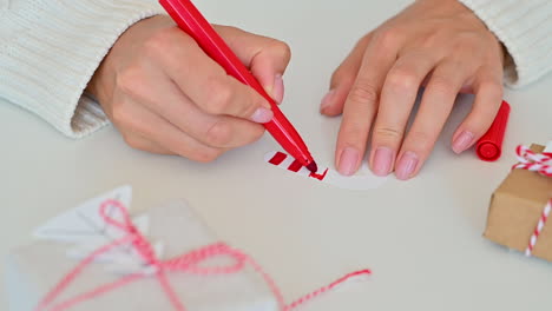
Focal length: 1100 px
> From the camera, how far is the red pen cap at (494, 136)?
68.2 centimetres.
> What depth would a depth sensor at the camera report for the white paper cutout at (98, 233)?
51.5 centimetres.
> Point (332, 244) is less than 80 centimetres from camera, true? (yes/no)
Yes.
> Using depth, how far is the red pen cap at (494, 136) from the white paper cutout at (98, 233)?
28.0 centimetres.
